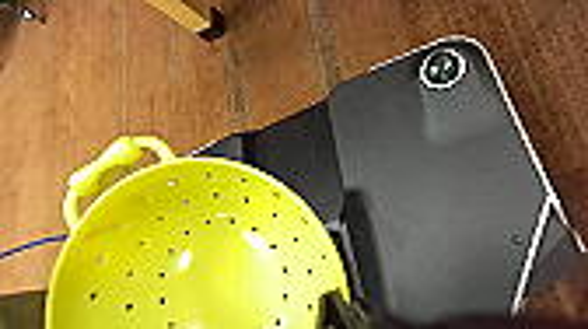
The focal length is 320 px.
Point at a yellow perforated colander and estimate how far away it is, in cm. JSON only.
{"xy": [197, 250], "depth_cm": 16.3}
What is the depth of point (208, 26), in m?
1.063
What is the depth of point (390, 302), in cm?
39.3
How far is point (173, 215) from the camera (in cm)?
16.0
